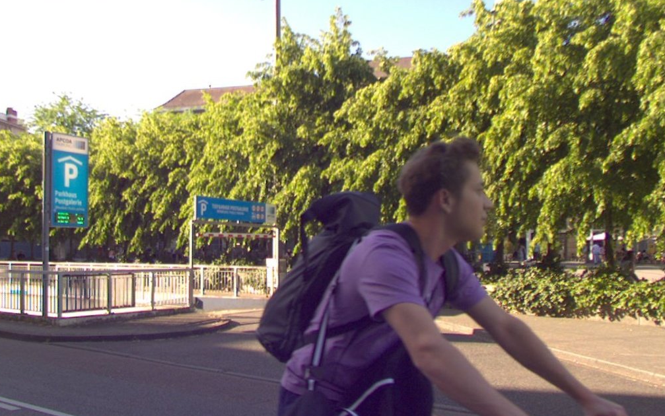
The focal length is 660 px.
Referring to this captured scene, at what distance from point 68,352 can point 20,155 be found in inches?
949

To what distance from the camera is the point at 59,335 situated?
1156cm

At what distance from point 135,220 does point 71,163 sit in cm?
1400

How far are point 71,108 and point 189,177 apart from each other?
32217 mm

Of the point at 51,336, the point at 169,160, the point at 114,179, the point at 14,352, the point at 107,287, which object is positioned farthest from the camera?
the point at 114,179

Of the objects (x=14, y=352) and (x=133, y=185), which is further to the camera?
(x=133, y=185)

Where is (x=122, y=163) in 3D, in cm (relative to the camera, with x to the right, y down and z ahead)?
(-922, -194, 2794)

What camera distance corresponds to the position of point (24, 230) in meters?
31.3

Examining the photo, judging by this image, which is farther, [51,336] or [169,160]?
[169,160]

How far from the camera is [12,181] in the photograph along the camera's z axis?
102 ft

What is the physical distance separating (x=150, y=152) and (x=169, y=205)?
10.5ft

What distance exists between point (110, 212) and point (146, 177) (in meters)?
2.15

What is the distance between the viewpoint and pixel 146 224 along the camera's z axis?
27099 mm

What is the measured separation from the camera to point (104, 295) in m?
13.5

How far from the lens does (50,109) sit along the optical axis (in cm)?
5388

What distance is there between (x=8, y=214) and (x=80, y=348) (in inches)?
941

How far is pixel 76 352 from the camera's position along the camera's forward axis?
1039 centimetres

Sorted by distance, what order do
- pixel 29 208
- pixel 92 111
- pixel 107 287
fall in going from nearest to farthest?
pixel 107 287 → pixel 29 208 → pixel 92 111

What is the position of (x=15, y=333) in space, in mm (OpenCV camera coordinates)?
(-6060, 2328, 11740)

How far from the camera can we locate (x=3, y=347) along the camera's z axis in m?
10.4

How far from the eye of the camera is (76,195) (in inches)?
547

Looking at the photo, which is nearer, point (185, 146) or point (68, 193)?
point (68, 193)

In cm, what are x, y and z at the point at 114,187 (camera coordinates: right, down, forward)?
(-967, -90, 2815)
